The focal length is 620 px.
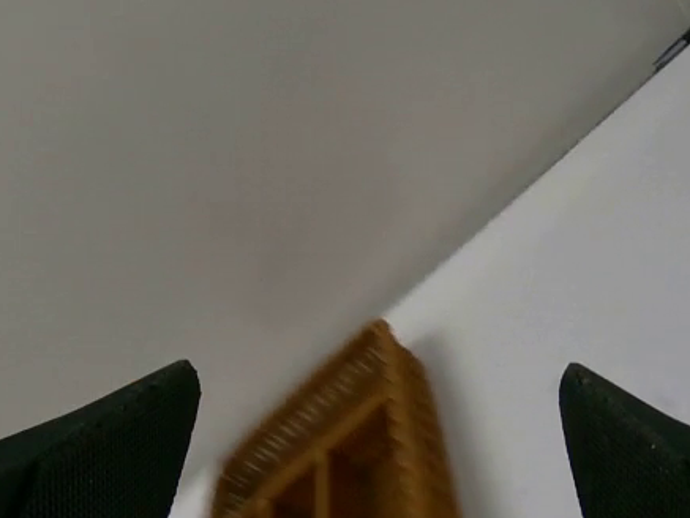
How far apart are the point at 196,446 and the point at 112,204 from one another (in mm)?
385

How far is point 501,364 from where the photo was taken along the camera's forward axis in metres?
0.54

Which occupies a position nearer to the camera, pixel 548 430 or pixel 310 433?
pixel 548 430

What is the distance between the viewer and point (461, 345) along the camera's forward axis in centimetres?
60.9

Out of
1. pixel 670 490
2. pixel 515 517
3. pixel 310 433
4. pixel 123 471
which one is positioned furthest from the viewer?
pixel 310 433

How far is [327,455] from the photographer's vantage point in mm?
561

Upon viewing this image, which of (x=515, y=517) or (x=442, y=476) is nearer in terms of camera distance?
(x=515, y=517)

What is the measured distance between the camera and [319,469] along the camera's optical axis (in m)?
0.57

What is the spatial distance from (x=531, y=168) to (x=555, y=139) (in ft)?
0.14

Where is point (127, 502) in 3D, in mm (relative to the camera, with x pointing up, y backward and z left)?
(-45, -114, 40)

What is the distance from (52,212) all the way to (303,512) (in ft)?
1.43

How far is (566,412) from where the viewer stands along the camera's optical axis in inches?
5.37

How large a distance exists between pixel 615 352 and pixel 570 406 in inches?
13.78

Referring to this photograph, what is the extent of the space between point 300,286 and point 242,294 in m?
0.07

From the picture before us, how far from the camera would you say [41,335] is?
808 mm

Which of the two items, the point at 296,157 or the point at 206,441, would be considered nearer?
the point at 296,157

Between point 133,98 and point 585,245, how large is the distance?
0.48 meters

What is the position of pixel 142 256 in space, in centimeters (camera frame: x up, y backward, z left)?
(0.1, -76.4, 24.0)

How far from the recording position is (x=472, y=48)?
669 millimetres

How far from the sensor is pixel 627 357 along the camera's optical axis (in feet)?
1.42

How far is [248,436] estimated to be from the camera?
0.72 meters

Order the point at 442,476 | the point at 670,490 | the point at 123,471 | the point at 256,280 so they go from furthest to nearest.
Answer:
the point at 256,280
the point at 442,476
the point at 123,471
the point at 670,490

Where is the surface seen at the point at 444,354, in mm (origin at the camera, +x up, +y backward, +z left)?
(-98, -622, -102)
